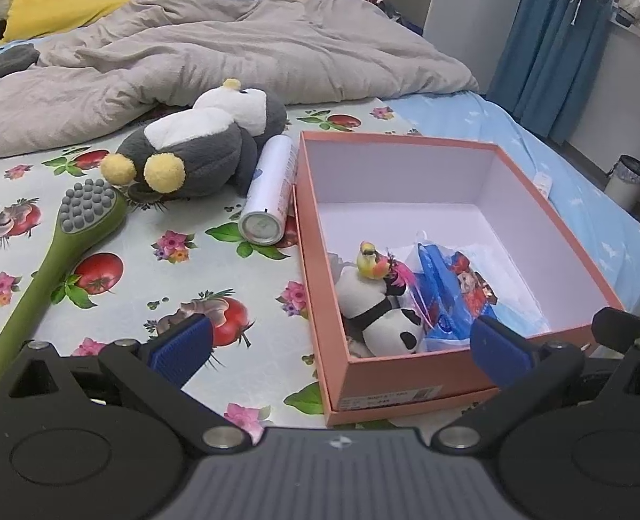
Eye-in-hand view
Compute the depth of the blue bag at pixel [456, 291] in camera coordinates. (Unit: centimeters)
Around 38cm.
is the open pink box at pixel [387, 379] behind the white spray can at pixel [269, 190] depth-wise
True or false?
False.
What distance separates the small yellow bird toy at pixel [372, 259] from the camera (centimeters)?
Around 38cm.
Of the two, the grey duvet at pixel [216, 51] and the panda plush at pixel [387, 318], which is closest to the camera?
The panda plush.
Find the depth of the green massage brush at pixel [50, 265]. (Unit: centimeters)
Around 41cm.
Who's farther from the camera here, point [444, 90] or the grey penguin plush at pixel [195, 142]?
Point [444, 90].
